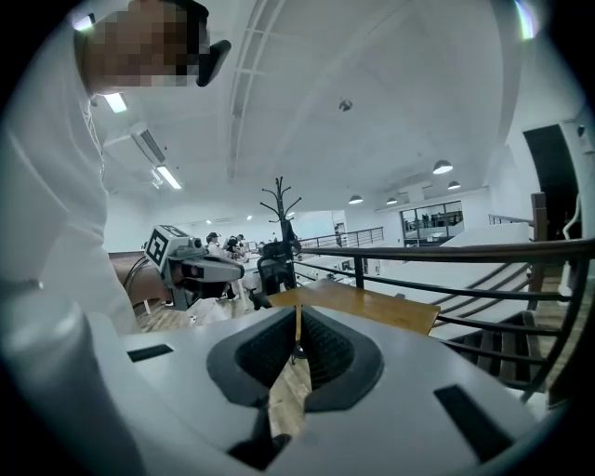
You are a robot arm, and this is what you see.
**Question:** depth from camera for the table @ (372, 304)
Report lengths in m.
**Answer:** 0.72

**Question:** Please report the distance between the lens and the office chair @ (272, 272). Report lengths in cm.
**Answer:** 165

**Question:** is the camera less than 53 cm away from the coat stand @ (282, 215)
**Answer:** No.

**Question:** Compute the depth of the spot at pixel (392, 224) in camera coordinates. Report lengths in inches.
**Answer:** 259

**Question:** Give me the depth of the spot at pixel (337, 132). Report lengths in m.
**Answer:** 2.97

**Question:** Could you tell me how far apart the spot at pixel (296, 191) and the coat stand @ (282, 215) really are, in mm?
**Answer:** 4241

